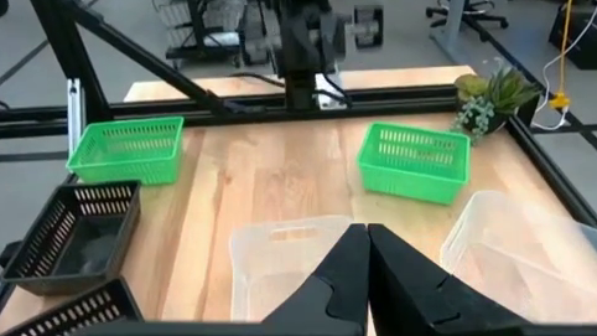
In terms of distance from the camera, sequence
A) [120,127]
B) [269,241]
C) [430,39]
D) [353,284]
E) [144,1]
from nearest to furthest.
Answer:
[353,284], [269,241], [120,127], [430,39], [144,1]

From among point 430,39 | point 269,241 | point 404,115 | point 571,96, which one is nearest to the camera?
point 269,241

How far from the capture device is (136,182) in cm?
53.8

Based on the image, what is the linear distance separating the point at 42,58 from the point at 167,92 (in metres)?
2.630

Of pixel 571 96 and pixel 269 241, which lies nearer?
pixel 269 241

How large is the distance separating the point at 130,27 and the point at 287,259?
3.136 metres

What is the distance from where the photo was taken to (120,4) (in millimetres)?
3528

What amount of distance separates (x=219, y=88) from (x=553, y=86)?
7.367 ft

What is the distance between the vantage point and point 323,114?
28.11 inches

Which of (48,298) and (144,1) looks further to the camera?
(144,1)

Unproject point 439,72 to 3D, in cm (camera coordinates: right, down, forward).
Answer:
(29.4, -19.9, 82.0)

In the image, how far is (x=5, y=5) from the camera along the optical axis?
86.7cm

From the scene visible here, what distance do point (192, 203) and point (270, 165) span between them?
131mm

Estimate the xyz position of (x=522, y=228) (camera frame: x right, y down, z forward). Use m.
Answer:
(0.292, 0.079, 0.502)

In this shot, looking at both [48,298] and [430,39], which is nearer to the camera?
[48,298]

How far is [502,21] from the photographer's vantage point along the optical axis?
2912 mm

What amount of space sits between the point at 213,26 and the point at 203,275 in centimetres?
249.6

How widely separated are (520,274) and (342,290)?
18.62 inches

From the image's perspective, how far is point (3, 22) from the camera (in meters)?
3.393

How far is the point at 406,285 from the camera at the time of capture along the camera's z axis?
6.9 cm

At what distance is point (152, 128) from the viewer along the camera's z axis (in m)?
0.645

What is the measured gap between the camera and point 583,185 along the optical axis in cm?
164.6

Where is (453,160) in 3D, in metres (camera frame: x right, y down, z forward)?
(0.233, -0.011, 0.586)
